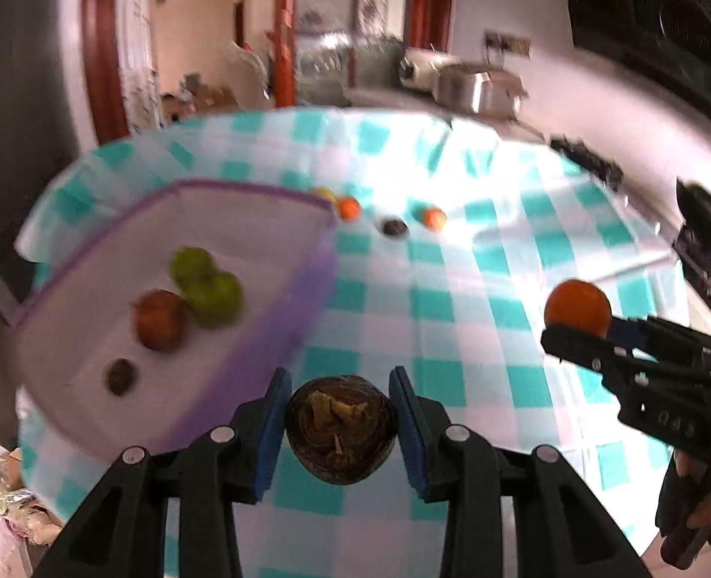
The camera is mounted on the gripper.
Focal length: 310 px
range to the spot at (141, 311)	256 millimeters
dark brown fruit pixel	(342, 430)
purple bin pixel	(293, 312)
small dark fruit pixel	(121, 377)
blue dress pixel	not found
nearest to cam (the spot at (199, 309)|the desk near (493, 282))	the spot at (199, 309)
